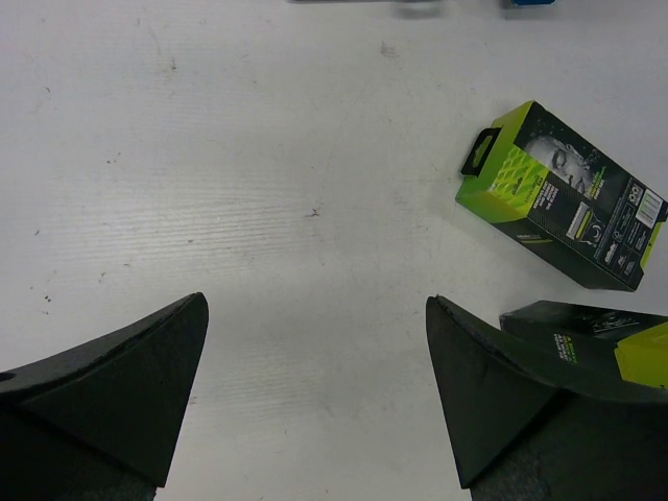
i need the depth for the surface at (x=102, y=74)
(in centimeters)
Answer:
32.5 cm
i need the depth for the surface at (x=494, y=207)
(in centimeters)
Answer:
36.7 cm
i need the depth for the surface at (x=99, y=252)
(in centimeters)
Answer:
32.1 cm
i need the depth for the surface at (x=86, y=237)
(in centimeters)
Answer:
31.9 cm
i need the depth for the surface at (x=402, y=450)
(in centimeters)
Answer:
37.8 cm
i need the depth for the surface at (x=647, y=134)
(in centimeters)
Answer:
45.8 cm
